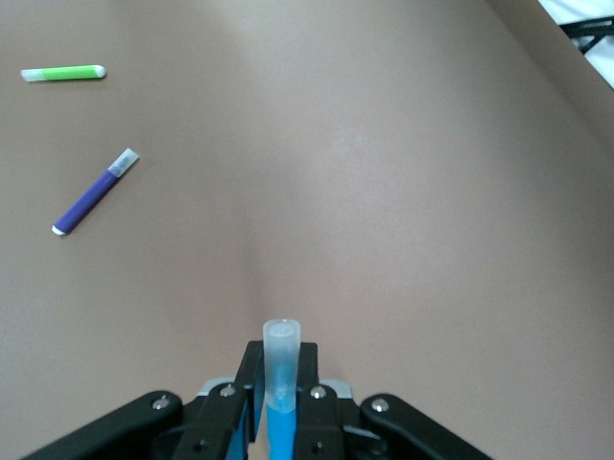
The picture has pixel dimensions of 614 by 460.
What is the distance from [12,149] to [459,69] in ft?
1.884

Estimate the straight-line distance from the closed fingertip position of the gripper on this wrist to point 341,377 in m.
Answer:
0.184

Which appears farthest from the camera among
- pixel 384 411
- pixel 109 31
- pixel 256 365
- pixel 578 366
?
pixel 109 31

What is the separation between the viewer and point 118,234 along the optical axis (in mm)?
424

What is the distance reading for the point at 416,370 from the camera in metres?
0.318

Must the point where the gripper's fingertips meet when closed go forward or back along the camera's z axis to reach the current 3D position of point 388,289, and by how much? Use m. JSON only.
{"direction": "forward", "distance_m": 0.177}

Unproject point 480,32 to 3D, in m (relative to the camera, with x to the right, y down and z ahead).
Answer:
(0.182, -0.213, 0.392)

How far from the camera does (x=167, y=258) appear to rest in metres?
0.401

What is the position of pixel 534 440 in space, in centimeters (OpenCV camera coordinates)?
(17.5, 16.3, 28.6)

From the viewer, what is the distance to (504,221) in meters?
0.334

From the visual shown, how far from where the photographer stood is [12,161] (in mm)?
494

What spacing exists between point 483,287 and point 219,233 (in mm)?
262

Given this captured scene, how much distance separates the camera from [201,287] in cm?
38.3

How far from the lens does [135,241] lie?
0.416m

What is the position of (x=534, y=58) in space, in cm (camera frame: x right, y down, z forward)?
(22.7, -17.4, 37.0)

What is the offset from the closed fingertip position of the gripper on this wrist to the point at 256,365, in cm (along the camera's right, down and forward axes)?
(-0.9, -0.9, -2.5)

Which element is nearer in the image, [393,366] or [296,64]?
[393,366]

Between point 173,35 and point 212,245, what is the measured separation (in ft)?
0.997

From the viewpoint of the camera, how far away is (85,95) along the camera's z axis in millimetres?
497

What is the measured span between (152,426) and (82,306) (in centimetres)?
37.4

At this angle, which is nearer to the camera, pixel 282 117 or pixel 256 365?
pixel 256 365

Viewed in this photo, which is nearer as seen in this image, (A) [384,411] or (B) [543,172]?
(A) [384,411]

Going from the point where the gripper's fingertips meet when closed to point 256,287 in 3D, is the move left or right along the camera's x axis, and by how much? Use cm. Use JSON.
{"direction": "left", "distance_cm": 4.2}

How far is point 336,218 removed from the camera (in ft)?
1.216

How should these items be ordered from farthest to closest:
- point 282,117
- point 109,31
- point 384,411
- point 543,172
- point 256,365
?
1. point 109,31
2. point 282,117
3. point 543,172
4. point 256,365
5. point 384,411

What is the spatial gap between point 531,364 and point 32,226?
0.560m

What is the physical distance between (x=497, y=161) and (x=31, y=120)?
59.1cm
